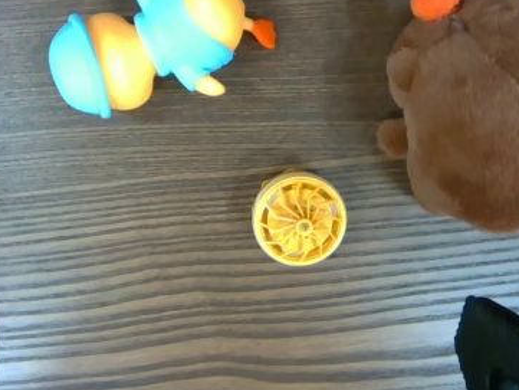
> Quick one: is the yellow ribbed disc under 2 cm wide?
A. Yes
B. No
B.
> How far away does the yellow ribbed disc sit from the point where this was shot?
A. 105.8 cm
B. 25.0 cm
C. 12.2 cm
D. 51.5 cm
B.
